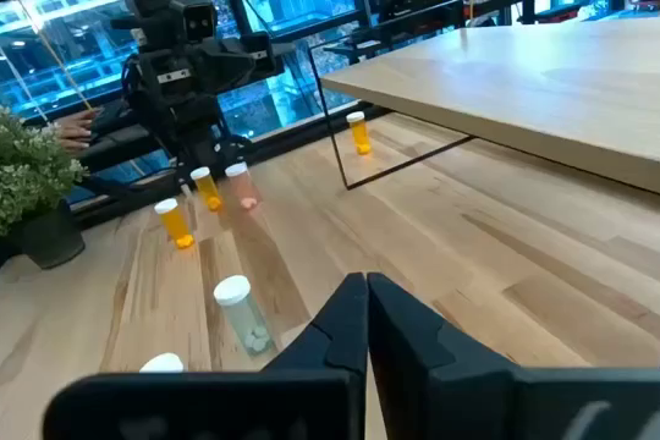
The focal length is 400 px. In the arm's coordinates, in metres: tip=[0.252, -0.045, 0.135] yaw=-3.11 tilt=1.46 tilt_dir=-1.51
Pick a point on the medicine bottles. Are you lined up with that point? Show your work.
Medicine bottles: pixel (236, 311)
Going straight down, the gripper lands: below the image
Error right in the image ≈ -0.111 m
Error up in the image ≈ 0.137 m
Image right, in the arm's axes = (cos(yaw), sin(yaw)) = (cos(-3.11), sin(-3.11)) = (-1.000, -0.032)
Image up, in the arm's axes = (-sin(yaw), cos(yaw)) = (0.032, -1.000)
Move = error right × image right + error up × image up = -0.111 × (-1.000, -0.032) + 0.137 × (0.032, -1.000) = (0.115, -0.133) m
Goal = tip + move = (0.252, -0.045) + (0.115, -0.133) = (0.367, -0.178) m
Distance to move = √(0.115² + (-0.133)²) = 0.176 m
Lined up (within 0.02 m)? 0.176 ≥ 0.02, so no
